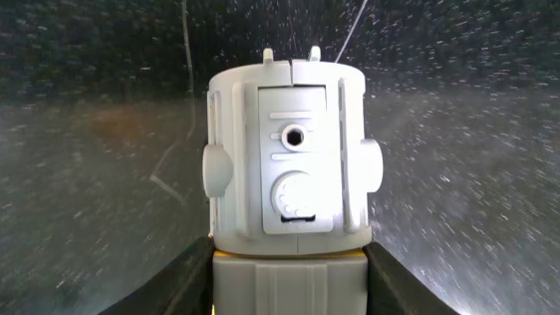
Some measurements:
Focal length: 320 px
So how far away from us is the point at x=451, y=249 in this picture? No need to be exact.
The depth is 161 millimetres.
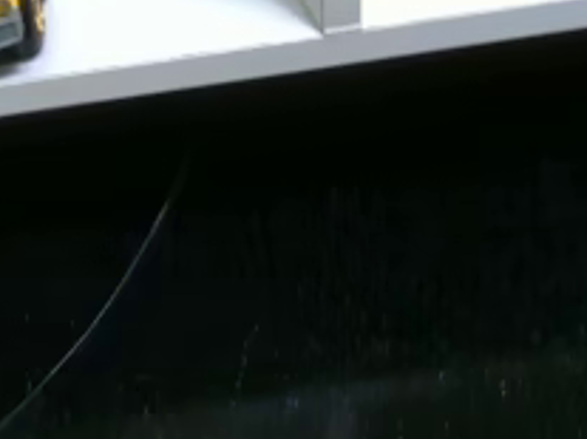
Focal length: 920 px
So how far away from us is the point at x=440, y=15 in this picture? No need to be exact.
The depth is 308 millimetres.
